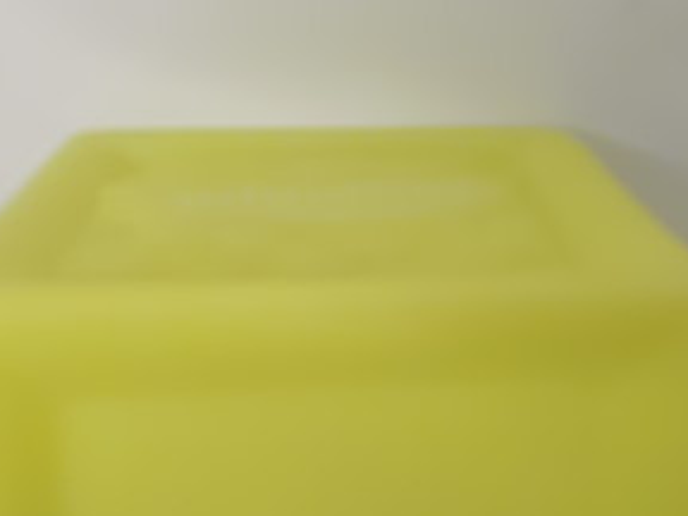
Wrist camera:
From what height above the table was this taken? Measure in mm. 127mm
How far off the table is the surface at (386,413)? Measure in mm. 53mm
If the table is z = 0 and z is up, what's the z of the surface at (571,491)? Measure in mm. 53mm
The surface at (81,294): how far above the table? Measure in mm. 52mm
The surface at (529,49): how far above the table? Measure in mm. 0mm
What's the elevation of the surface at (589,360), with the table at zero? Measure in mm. 53mm
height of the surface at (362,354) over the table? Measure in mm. 53mm
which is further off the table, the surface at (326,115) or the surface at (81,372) The surface at (81,372)
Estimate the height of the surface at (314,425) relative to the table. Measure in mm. 53mm
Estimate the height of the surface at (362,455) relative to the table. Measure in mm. 53mm
